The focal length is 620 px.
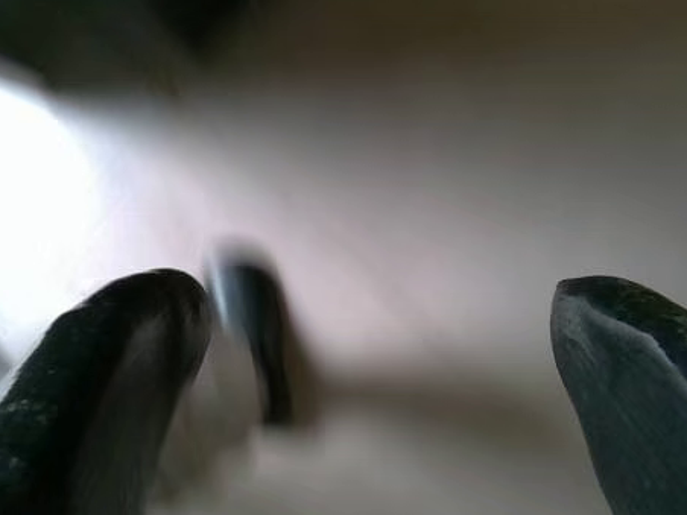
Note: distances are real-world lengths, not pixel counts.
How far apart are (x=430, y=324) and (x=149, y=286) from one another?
21.69 inches

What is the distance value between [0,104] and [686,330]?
26.96 inches

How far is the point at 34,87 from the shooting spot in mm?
601

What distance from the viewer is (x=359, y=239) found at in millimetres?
631

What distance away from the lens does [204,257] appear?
0.633 meters

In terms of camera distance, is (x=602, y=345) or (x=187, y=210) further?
(x=187, y=210)

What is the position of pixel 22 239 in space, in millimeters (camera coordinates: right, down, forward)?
(-336, -19, 632)

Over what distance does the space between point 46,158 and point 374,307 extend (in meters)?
0.367

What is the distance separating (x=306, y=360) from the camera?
2.016 ft

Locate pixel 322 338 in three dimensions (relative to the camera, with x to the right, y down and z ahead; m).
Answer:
(-0.021, 0.080, 0.613)

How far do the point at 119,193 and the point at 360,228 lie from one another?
0.249 meters

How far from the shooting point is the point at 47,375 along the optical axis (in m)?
0.064

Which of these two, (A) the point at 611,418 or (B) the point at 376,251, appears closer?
(A) the point at 611,418

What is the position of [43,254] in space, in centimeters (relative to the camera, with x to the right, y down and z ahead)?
(-31.4, -0.3, 63.3)

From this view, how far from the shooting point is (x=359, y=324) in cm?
61.5

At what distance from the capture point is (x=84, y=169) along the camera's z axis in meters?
0.619

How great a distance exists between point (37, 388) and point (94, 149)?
61.0cm

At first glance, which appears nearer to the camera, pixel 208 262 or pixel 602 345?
pixel 602 345

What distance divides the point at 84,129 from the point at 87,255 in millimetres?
129

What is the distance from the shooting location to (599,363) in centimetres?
8.5

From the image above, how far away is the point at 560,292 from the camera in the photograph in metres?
0.104
